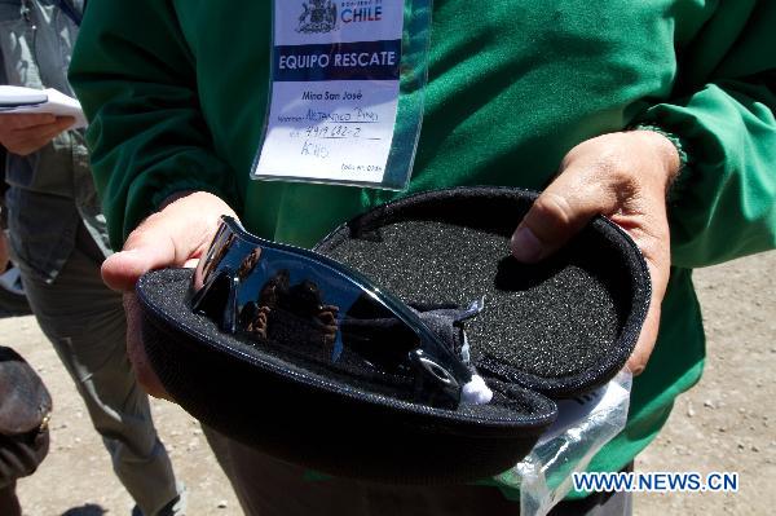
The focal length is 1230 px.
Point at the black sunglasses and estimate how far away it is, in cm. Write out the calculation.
Position in the image: (323, 317)
Opposite edges: (202, 258), (466, 382)
Apparent size = √((466 - 202)² + (382 - 258)²) = 292 px
Actual size ≈ 12.0 cm
Depth = focal length · actual size / apparent size = 1230 · 12.0 / 292 = 50.5 cm
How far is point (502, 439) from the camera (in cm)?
49.0
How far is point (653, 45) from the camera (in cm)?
63.2
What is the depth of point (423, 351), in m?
0.499
